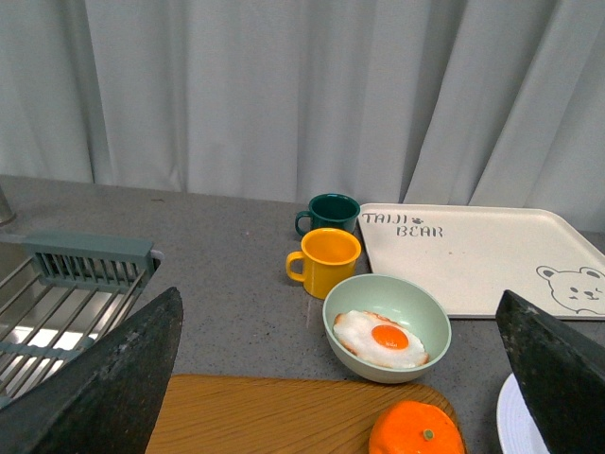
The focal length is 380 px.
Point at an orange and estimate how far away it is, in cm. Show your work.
Position in the image: (412, 426)
Opposite edges: (373, 427), (455, 427)
Size in the image = 455 - 373 = 82 px
Real size ≈ 6.2 cm
Distance from the camera = focal length · real size / size in the image = 380 · 6.2 / 82 = 28.7 cm
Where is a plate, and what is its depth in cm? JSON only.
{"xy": [520, 440], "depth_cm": 32.5}
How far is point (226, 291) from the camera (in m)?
0.496
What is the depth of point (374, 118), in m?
0.595
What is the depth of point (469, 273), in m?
0.551
